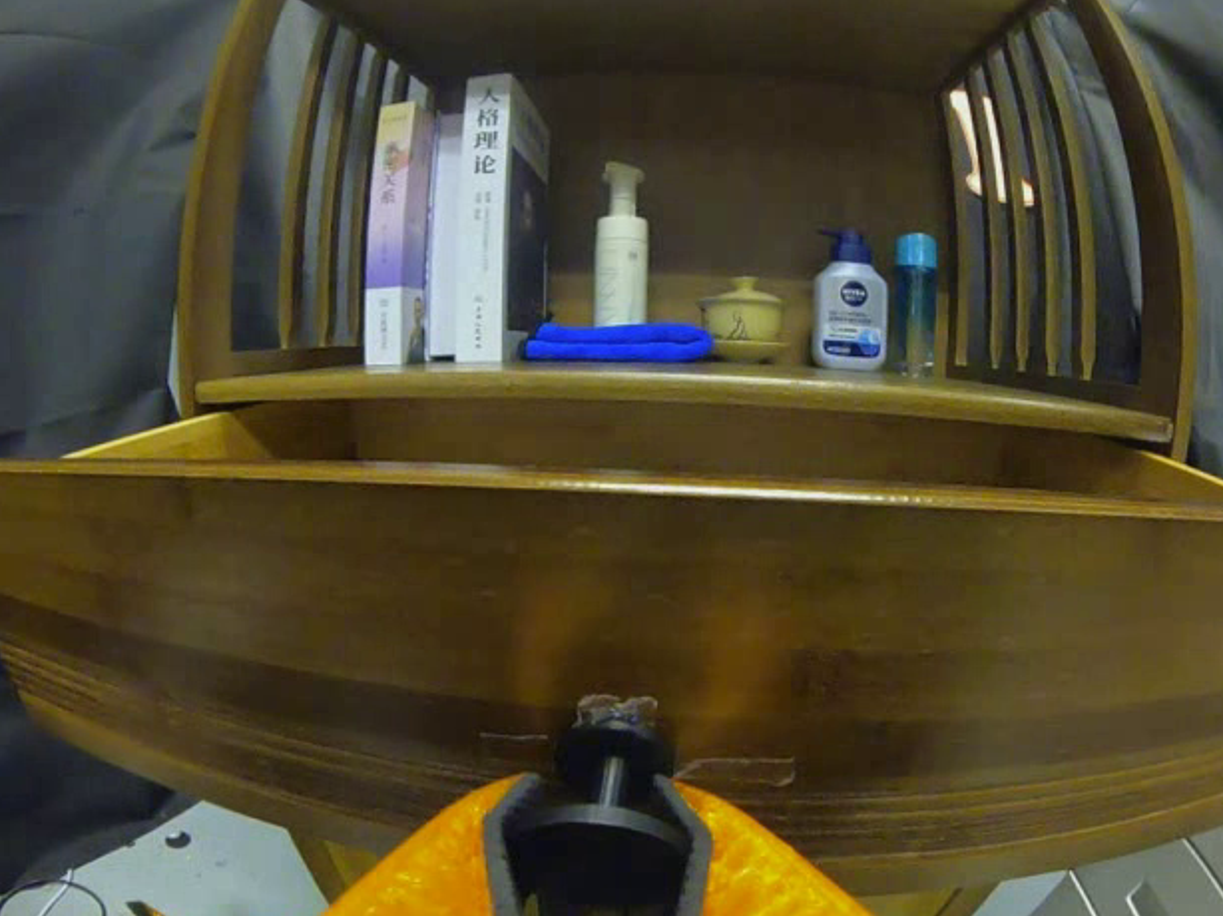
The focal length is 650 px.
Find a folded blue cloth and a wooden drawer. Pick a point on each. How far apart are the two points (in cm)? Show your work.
Folded blue cloth: at (616, 341), depth ≈ 45.1 cm
Wooden drawer: at (680, 626), depth ≈ 14.1 cm
Offset in the image plane ≈ 18.1 cm
Depth offset = 45.1 − 14.1 = 31.0 cm
Distance = √(offset in the image plane² + depth offset²) = √(18.1² + 31.0²) = 35.9 cm
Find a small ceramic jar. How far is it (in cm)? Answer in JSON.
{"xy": [741, 317], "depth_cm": 49.5}
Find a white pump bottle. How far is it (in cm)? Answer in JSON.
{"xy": [622, 245], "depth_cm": 48.0}
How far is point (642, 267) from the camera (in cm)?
49.1
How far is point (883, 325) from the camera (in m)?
0.488
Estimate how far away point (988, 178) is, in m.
0.412
